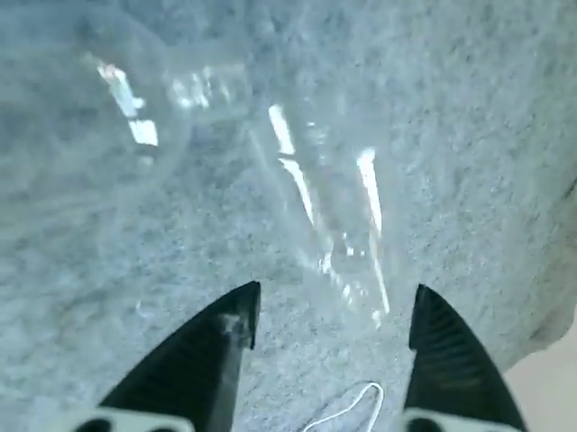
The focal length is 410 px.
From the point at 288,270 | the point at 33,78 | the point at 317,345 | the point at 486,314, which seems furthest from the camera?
the point at 486,314

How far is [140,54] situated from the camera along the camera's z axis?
0.339ft

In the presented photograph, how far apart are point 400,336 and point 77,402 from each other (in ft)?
0.678

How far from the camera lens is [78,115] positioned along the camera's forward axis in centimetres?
10.3

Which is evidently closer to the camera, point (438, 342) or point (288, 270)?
point (438, 342)

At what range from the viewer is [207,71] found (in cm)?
11.5

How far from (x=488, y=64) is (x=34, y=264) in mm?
191

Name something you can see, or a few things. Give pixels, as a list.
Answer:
- clear bottle [315,207]

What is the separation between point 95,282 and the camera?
0.429 feet

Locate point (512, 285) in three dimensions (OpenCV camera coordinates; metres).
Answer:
(0.192, 0.062, 0.367)

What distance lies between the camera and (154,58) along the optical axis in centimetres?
10.6

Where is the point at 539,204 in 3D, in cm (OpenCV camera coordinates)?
(17.7, -0.9, 30.1)

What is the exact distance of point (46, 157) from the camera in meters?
0.104

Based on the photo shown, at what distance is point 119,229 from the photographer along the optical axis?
12.6cm

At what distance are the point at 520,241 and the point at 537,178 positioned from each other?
65mm

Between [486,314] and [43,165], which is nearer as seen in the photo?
[43,165]

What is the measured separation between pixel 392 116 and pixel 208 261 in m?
0.093

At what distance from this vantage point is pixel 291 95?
13.4 centimetres
